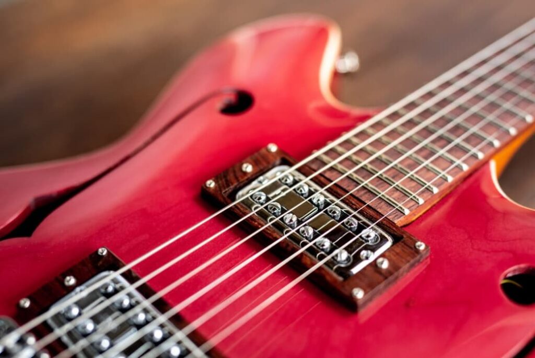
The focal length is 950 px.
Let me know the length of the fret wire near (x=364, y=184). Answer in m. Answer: About 0.049 m, I think.
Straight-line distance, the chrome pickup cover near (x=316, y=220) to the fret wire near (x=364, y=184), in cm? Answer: Close to 3.5 cm.
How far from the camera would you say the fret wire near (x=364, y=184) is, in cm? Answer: Roughly 43.9 cm.
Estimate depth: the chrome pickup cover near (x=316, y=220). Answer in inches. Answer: The chrome pickup cover near (x=316, y=220) sits about 16.5 in away.
